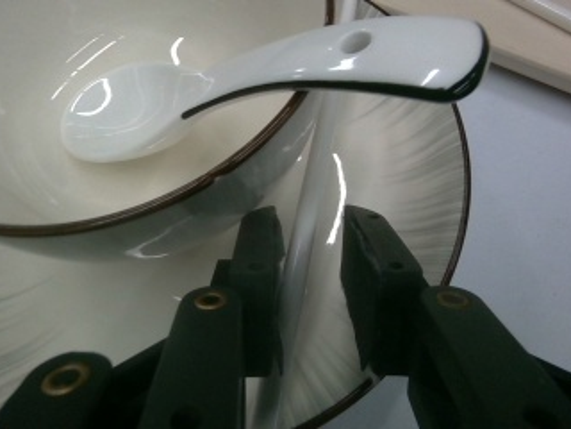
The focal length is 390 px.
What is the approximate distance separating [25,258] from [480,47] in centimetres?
14.8

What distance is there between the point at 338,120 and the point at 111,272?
0.102 metres

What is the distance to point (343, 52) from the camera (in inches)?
2.77

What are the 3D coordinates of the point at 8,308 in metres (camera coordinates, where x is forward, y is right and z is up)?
(0.124, -0.092, -0.031)

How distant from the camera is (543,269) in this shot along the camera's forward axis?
0.138m

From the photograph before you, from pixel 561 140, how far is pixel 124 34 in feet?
0.567

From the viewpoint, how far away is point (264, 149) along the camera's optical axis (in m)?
0.076

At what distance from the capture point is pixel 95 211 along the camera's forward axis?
0.420 ft

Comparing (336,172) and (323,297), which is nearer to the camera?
(323,297)

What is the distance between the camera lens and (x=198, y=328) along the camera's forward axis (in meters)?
0.061

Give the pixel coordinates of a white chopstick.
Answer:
(306,242)

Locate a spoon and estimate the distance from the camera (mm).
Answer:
(252,81), 82 mm

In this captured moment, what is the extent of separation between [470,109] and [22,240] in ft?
0.543

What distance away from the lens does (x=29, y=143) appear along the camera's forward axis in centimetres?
12.2

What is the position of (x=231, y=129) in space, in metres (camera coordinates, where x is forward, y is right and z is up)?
(0.141, -0.020, 0.031)

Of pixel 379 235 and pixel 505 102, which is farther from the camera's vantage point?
pixel 505 102

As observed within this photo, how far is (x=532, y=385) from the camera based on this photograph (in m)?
0.052

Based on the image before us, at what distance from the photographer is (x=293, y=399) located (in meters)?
0.098

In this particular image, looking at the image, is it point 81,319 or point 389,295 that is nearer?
point 389,295
